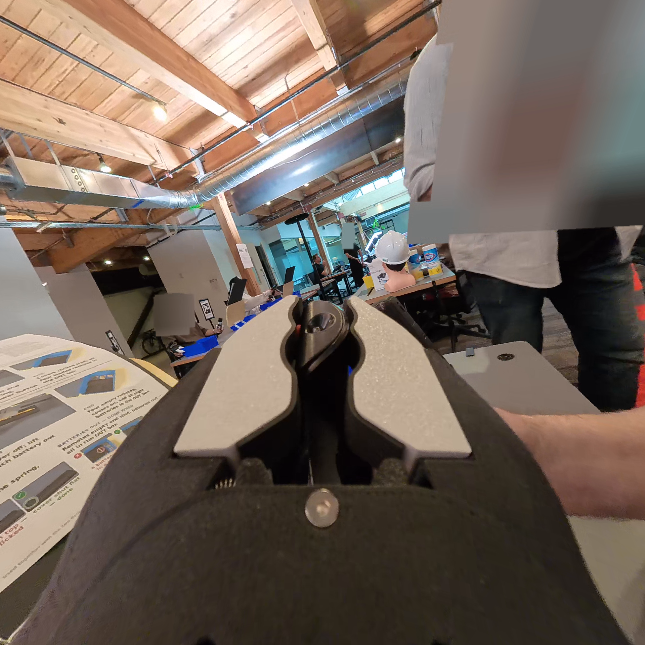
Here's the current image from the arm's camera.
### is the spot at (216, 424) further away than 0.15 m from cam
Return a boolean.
False

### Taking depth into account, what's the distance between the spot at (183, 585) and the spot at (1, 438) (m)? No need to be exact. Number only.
0.41

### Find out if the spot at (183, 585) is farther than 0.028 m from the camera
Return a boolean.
True

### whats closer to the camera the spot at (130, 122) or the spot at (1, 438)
spot at (1, 438)

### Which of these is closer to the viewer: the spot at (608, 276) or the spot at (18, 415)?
spot at (18, 415)

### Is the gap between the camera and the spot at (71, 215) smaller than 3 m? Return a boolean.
False

